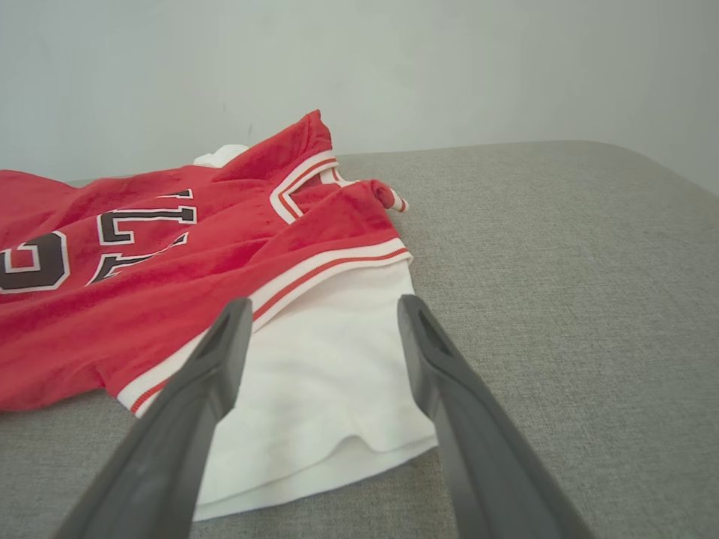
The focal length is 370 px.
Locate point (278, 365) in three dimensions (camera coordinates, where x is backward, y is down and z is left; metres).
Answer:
(-0.170, 0.046, 0.038)

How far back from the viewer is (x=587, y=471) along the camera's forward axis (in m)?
0.138

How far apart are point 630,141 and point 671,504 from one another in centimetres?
64.2

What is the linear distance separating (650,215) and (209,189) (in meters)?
0.332

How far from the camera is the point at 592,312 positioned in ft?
0.653

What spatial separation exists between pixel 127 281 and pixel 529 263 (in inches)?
9.33

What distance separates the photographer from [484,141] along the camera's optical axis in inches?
23.63

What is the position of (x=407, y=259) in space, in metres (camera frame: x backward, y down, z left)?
(-0.213, -0.006, -0.028)

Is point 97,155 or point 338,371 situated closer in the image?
point 338,371

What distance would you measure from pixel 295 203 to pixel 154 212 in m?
0.098

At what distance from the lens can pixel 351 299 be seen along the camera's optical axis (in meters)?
0.195

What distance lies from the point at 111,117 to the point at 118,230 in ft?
1.433

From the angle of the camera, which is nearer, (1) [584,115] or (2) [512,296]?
(2) [512,296]

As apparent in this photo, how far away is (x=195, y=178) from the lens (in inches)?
12.17

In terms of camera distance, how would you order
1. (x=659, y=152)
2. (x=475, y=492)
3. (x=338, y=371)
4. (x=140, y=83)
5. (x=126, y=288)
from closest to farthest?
(x=475, y=492)
(x=338, y=371)
(x=126, y=288)
(x=140, y=83)
(x=659, y=152)

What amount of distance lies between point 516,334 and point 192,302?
167mm

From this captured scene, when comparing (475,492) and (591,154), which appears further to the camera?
(591,154)

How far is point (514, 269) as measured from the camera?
227 millimetres

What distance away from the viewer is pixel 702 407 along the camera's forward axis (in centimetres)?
15.7

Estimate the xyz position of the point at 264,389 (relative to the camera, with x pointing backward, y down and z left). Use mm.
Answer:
(-162, 55, 43)

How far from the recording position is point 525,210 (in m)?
0.284

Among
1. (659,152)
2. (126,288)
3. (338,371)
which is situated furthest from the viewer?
(659,152)

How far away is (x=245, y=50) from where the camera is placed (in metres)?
0.520
